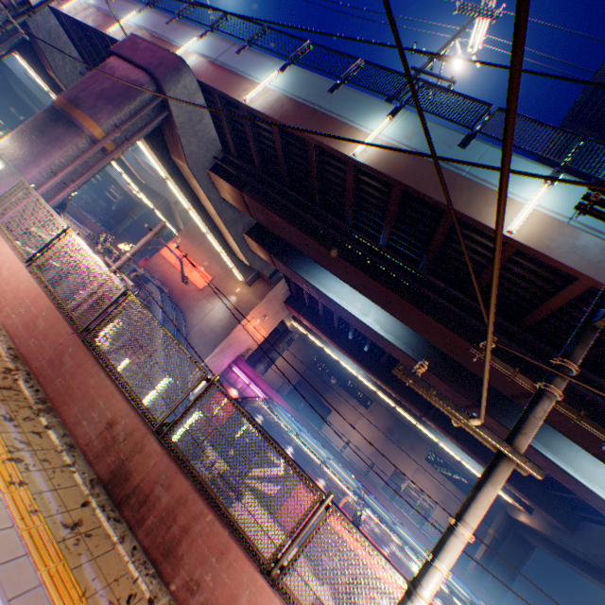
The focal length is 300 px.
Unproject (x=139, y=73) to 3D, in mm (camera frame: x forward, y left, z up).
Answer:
(11820, 6372, 8958)

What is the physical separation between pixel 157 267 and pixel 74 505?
2882 cm

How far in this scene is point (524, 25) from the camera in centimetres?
103

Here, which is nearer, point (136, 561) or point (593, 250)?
point (136, 561)

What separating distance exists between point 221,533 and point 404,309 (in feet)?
31.2

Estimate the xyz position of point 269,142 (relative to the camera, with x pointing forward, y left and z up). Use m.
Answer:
(12.64, 1.36, 6.70)

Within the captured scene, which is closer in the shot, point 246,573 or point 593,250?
point 246,573

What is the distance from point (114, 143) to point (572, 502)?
33.4m

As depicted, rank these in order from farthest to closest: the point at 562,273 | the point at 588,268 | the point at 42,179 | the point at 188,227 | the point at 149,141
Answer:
the point at 188,227, the point at 149,141, the point at 42,179, the point at 562,273, the point at 588,268

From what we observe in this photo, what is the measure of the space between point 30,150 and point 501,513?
43627 mm

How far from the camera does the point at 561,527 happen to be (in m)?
21.1

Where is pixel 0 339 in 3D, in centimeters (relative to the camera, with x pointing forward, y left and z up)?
(569, 568, -70)

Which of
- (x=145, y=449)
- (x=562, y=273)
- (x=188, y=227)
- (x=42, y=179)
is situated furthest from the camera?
(x=188, y=227)

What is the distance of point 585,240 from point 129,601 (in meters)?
10.9

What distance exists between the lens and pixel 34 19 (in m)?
17.2

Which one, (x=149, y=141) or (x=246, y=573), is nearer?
(x=246, y=573)

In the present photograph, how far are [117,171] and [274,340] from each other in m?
33.6

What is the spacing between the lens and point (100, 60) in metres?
18.4

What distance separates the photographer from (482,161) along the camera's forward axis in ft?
28.4

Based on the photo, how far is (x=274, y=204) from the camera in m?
13.7

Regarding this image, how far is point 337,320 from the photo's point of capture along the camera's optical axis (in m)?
27.4

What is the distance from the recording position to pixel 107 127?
1134 centimetres

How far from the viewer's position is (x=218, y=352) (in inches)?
1031
